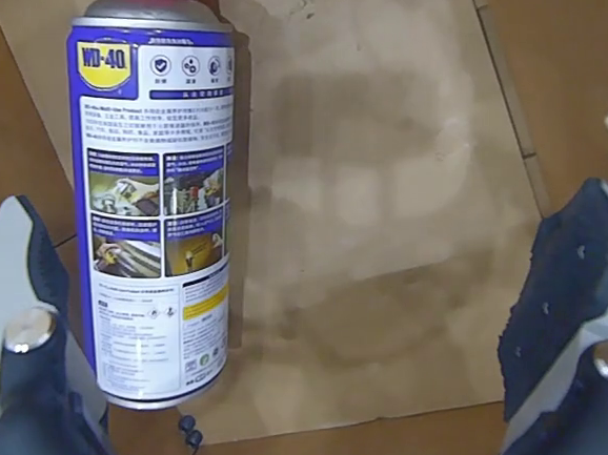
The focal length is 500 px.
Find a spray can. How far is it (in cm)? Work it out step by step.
Location: (150, 56)
Edge pixels: (75, 161), (226, 161)
Apparent span = 226 − 75 = 151 px
True span ≈ 5.7 cm
Distance from the camera = focal length × true span / apparent span = 500 × 5.7 / 151 = 18.9 cm
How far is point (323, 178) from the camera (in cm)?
23.3
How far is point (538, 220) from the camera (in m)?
0.213
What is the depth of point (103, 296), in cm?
19.9
